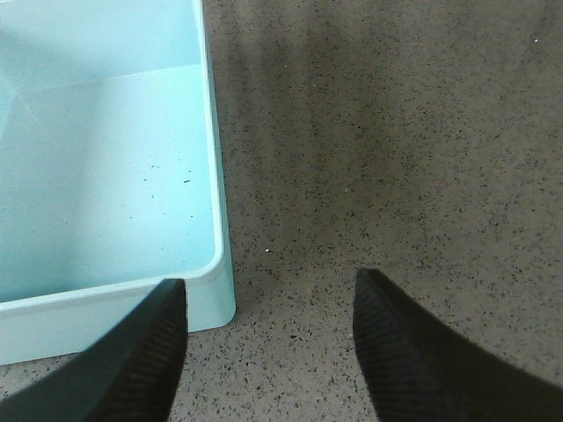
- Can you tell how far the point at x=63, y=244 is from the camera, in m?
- 0.358 meters.
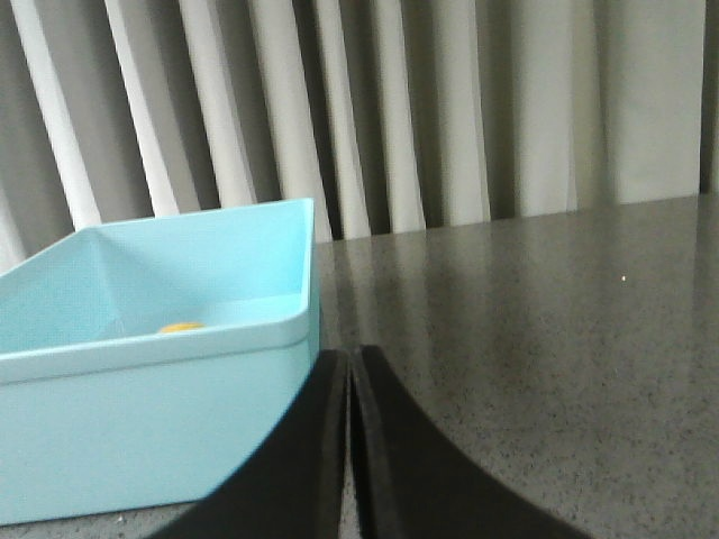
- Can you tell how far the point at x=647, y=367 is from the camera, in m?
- 0.381 meters.
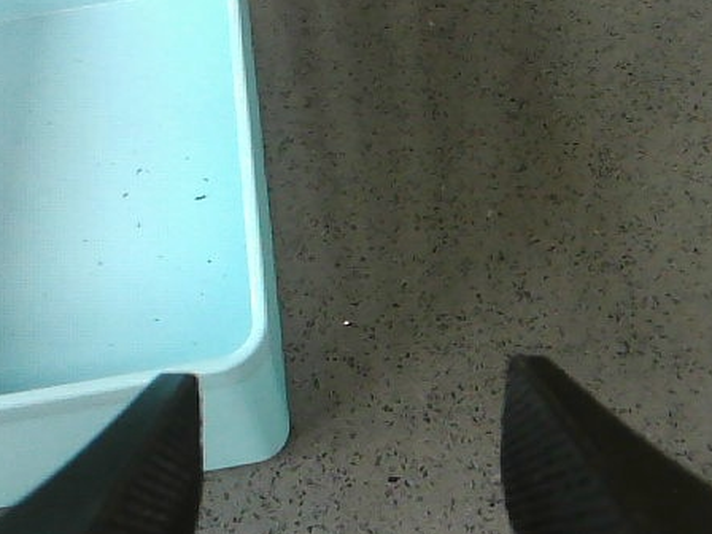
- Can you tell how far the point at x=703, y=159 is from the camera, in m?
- 0.371 meters.
